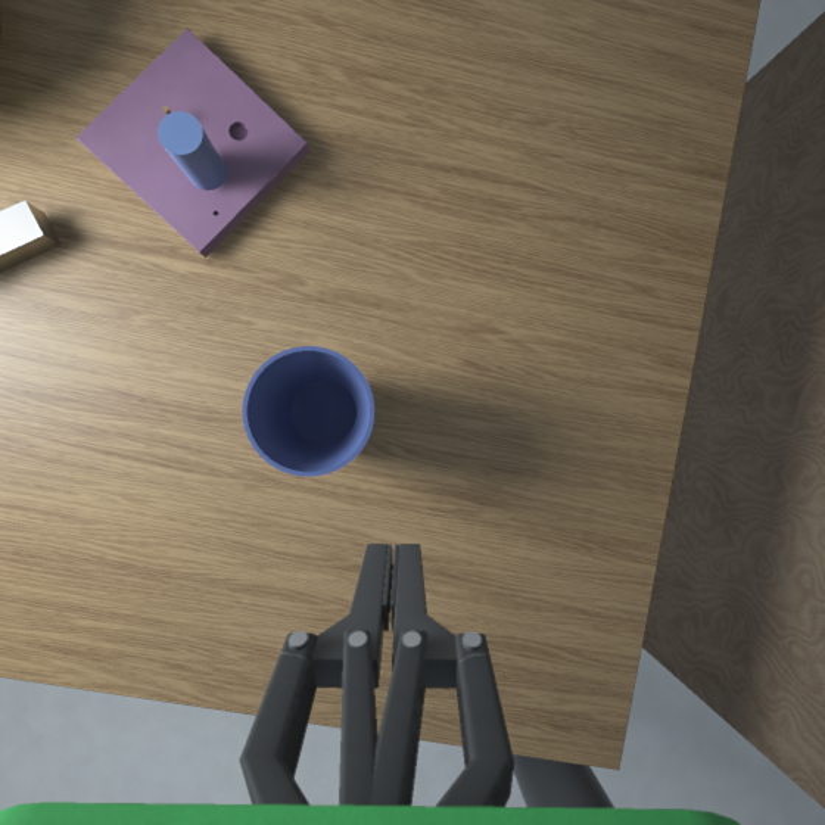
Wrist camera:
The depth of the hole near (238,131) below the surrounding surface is 0.007 m.
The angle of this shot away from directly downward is 4 degrees.
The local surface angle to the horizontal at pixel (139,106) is 0 degrees.
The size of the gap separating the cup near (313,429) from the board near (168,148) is 0.126 m.
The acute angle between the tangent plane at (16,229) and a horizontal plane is 0 degrees.
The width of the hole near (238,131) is 0.015 m.
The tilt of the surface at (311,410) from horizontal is 0 degrees.
